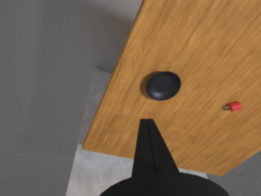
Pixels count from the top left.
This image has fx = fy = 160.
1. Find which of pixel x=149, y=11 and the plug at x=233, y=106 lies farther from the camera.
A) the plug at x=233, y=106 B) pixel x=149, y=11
A
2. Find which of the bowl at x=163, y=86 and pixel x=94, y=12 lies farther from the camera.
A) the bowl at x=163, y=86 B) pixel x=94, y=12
B
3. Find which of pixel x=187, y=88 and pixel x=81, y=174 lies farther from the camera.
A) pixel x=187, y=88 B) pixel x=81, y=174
B
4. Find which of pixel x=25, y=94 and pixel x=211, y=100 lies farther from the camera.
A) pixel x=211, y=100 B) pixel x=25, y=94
B
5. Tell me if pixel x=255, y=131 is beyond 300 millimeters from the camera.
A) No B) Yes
B
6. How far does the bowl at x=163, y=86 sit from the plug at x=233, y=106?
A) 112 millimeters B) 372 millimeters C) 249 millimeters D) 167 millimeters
C
